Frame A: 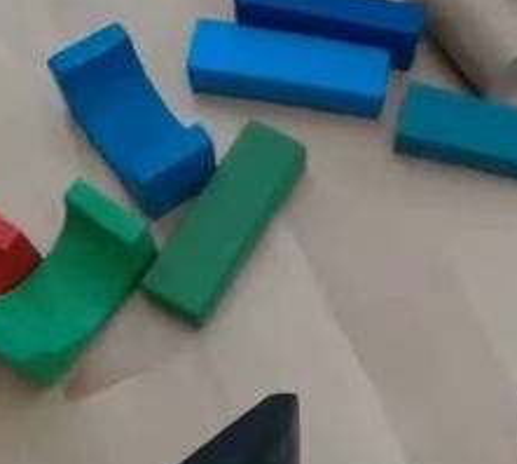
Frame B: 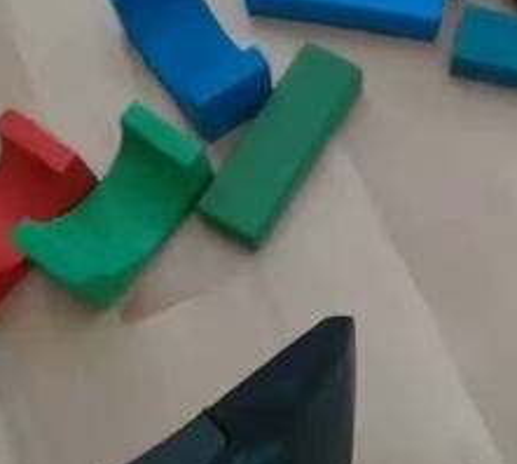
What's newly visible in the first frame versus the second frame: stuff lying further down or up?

up

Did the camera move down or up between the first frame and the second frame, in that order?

down

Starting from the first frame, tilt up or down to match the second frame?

down

